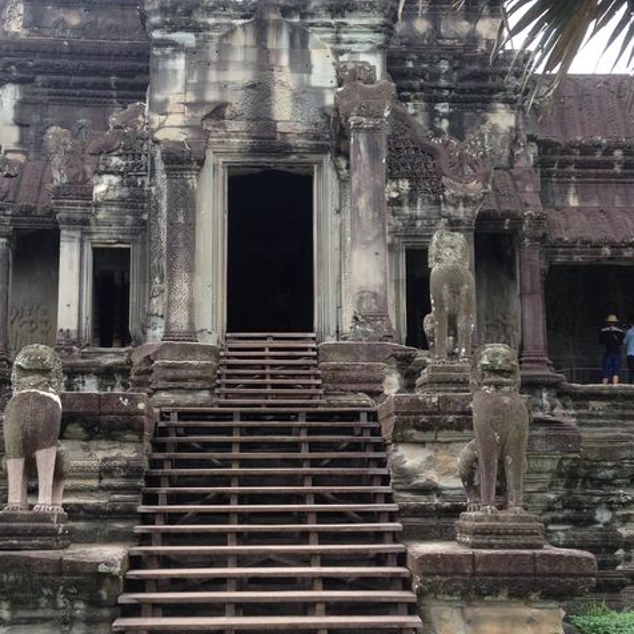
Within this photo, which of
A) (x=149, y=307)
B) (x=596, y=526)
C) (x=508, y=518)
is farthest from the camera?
(x=149, y=307)

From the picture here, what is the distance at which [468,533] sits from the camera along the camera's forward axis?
6658 millimetres

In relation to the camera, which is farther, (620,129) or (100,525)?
(620,129)

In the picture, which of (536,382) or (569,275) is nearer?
(536,382)

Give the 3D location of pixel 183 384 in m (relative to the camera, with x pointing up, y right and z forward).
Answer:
(-0.68, -1.36, 9.87)

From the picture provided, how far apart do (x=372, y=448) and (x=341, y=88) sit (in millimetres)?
4579

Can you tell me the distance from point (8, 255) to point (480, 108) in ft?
23.4

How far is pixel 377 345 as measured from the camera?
33.4 feet

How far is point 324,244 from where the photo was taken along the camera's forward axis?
12.0 meters

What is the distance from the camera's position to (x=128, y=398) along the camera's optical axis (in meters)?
7.75

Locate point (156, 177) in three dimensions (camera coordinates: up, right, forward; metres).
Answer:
(1.72, -1.98, 12.06)

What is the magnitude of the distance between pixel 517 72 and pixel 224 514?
9583mm

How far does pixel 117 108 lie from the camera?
14.5 m

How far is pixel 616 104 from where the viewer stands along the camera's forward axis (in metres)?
16.4

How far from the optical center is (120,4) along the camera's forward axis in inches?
610

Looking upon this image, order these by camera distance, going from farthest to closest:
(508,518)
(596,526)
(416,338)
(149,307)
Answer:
1. (416,338)
2. (149,307)
3. (596,526)
4. (508,518)

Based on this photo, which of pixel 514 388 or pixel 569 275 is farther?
pixel 569 275

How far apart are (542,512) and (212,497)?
3300 mm

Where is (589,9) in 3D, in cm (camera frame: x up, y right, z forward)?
(168, 149, 538)

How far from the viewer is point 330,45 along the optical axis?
1209 centimetres

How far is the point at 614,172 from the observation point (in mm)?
15550

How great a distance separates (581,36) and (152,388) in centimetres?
592

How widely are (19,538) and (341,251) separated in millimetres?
6240
